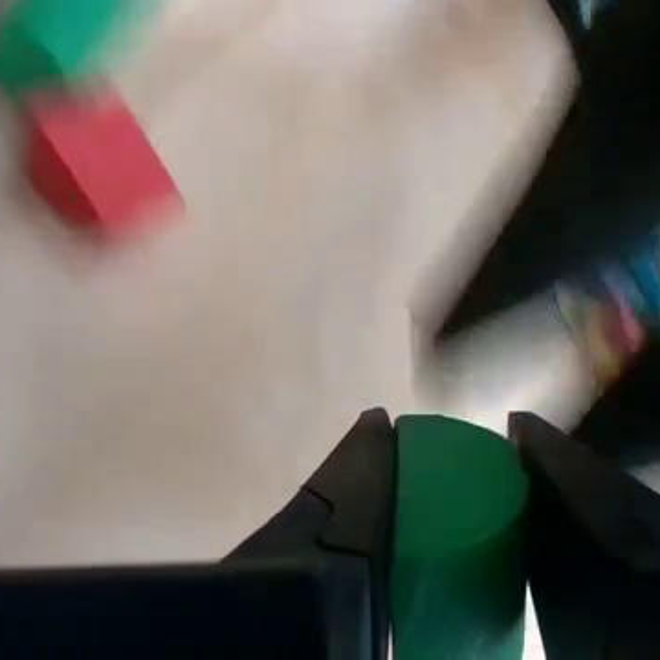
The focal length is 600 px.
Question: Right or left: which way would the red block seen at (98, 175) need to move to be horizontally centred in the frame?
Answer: Right.

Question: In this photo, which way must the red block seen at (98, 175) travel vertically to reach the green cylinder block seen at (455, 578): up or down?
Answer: Down.

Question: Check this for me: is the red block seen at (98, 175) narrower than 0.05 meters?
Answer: Yes.

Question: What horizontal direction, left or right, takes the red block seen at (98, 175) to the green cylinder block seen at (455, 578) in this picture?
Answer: Right.

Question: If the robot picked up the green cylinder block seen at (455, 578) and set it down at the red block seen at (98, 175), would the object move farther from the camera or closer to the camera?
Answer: Farther.

